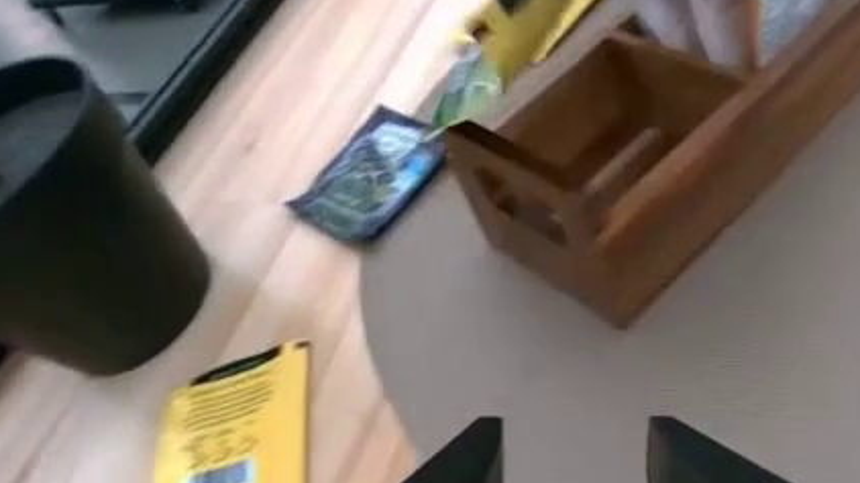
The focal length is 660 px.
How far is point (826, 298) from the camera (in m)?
0.224
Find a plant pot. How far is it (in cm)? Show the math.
Location: (72, 276)
Edges: (13, 347), (94, 84)
Size in the image = √((94 − 13)² + (347 − 84)²) = 275 px
Actual size ≈ 11.1 cm
Distance = focal length × actual size ÷ size in the image = 660 × 11.1 ÷ 275 = 26.6 cm
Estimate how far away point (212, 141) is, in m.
0.392
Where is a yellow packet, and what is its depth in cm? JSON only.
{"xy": [235, 435], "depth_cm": 25.5}
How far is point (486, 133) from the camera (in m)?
0.218
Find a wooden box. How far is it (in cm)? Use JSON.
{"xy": [628, 215], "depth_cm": 20.4}
